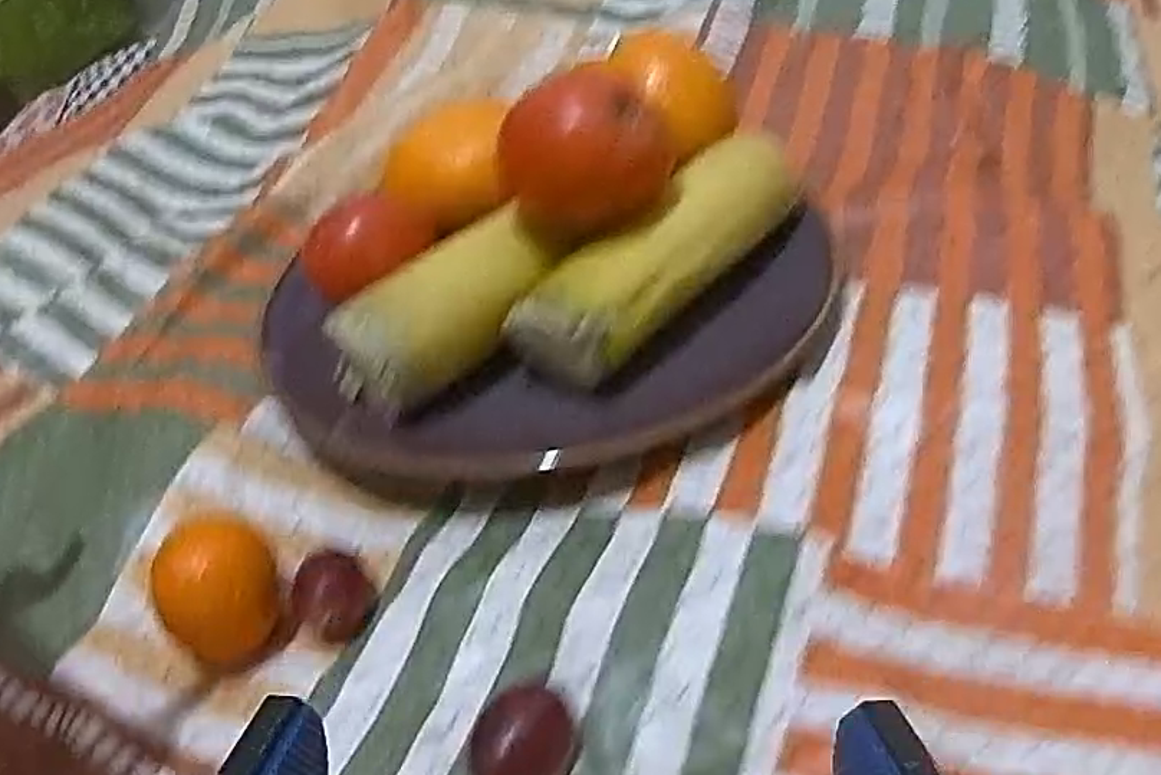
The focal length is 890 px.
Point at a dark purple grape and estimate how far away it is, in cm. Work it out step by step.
Pixel: (525, 735)
Edge pixels: (476, 719), (570, 766)
Size in pixels = √((570 − 476)² + (766 − 719)²) = 105 px
Real size ≈ 2.2 cm
Depth = focal length × real size / size in pixels = 890 × 2.2 / 105 = 18.6 cm
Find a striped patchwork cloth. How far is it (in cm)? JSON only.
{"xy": [1115, 488], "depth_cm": 20.6}
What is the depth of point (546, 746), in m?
0.180
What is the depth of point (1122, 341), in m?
0.237
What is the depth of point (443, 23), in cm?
43.6
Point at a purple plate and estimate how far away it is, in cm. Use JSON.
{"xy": [756, 325], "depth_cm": 25.7}
